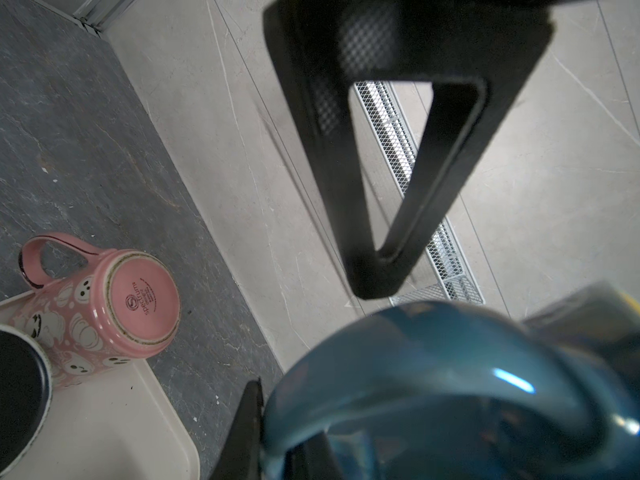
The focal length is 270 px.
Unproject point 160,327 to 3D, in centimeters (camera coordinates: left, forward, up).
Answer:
(13.6, 21.0, -6.9)

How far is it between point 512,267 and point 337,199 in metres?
0.624

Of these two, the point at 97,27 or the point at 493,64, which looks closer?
the point at 493,64

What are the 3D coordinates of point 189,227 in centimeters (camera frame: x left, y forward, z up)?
(25.8, 49.6, 2.2)

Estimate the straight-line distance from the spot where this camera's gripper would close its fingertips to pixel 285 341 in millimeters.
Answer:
585

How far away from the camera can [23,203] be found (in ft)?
0.781

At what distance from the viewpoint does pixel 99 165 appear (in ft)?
1.148

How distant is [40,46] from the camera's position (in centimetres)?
33.1

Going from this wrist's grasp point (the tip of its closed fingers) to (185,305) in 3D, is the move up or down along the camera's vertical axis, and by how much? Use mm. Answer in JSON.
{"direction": "down", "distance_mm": 48}

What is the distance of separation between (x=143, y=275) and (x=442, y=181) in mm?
232

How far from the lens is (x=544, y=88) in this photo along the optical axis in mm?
506

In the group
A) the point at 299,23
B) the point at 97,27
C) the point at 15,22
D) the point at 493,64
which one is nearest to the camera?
the point at 299,23

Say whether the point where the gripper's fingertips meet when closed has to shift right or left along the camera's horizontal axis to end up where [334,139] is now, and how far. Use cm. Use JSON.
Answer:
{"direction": "right", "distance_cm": 1.9}

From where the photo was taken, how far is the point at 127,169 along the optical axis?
39.9cm

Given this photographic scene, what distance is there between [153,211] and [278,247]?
26.4 cm

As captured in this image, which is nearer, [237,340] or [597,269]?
[237,340]

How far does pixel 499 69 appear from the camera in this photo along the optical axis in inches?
2.81

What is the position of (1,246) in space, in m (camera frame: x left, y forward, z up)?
(0.298, 0.209, -0.005)

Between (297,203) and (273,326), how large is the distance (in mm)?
283

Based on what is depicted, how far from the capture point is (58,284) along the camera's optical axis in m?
0.191

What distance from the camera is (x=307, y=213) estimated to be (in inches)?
22.77

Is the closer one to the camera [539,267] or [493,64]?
[493,64]

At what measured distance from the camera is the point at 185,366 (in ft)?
1.188

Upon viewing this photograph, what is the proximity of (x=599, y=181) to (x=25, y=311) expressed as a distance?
0.799m

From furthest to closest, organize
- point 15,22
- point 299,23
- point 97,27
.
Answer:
point 97,27
point 15,22
point 299,23

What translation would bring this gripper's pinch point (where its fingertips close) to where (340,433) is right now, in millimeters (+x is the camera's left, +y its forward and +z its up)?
(-22, -1, -10)

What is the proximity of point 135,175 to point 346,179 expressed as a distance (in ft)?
1.561
